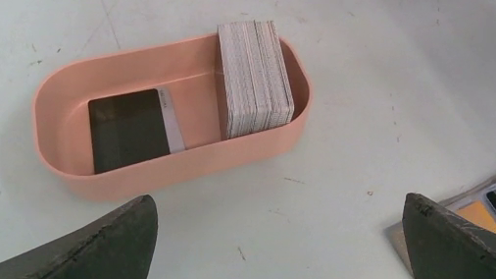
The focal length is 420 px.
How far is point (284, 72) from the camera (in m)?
0.289
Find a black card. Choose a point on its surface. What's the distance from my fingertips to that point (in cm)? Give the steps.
Where the fingertips would meet: at (280, 205), depth ≈ 14.9 cm
Black card: at (130, 142), depth ≈ 31.3 cm
Ahead = object depth − fingertip depth = 31.3 − 14.9 = 16.4 cm
Right of the fingertips ≈ -11.3 cm
Down from the fingertips ≈ -2.6 cm
Straight-line distance = √(ahead² + right² + down²) = √(16.4² + (-11.3)² + (-2.6)²) = 20.1 cm
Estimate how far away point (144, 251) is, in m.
0.135
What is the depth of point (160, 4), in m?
0.400
